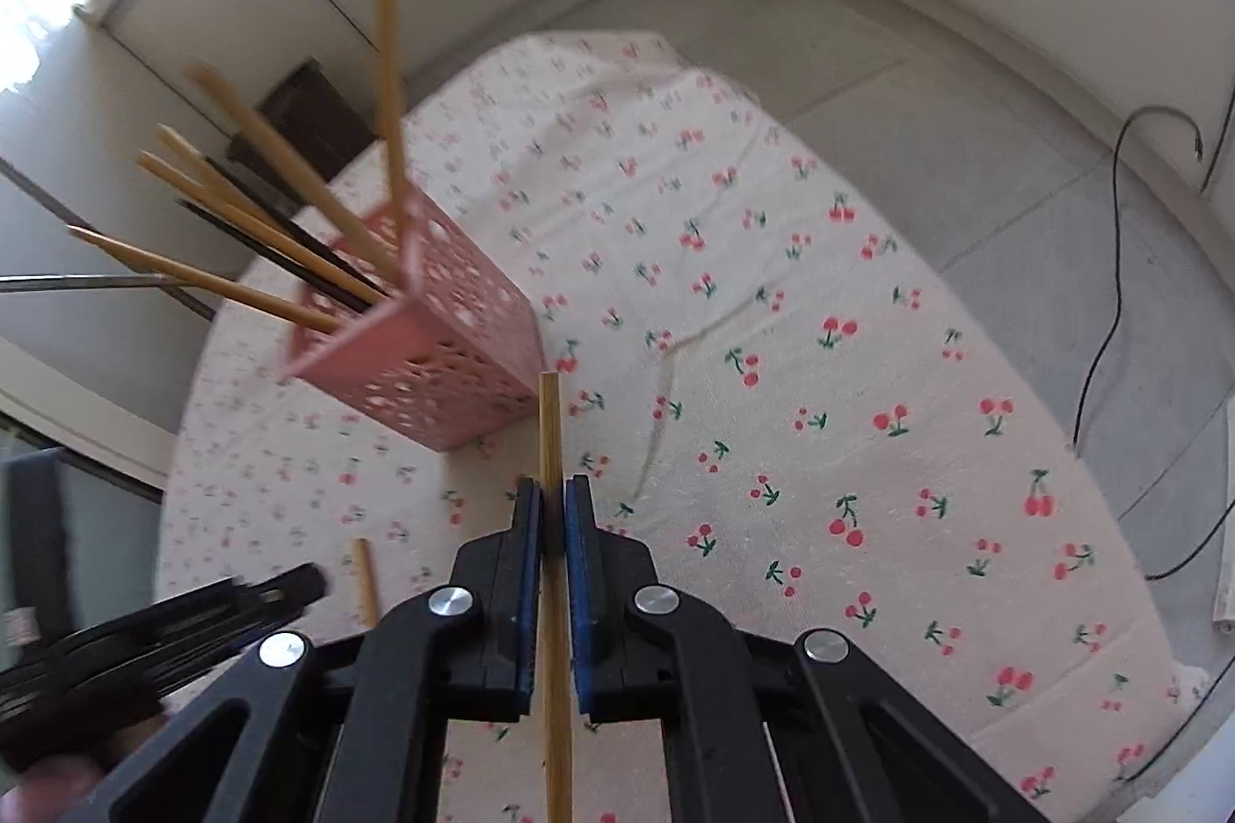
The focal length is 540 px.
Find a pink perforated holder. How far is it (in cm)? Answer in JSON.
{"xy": [442, 360], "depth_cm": 21.4}
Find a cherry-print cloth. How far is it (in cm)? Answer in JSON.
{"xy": [789, 407], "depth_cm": 19.7}
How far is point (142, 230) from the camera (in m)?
0.708
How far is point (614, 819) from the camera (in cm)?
15.0
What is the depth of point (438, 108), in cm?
46.8
